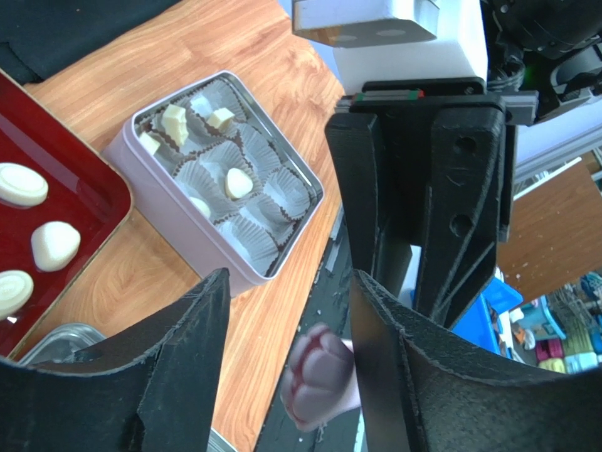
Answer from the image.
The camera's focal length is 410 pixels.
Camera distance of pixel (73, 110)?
34.7 cm.

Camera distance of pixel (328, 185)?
62.0 cm.

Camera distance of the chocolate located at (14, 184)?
27.2 cm.

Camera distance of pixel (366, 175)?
17.5 cm.

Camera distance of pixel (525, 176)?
86.9 cm.

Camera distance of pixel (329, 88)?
77.5 cm.

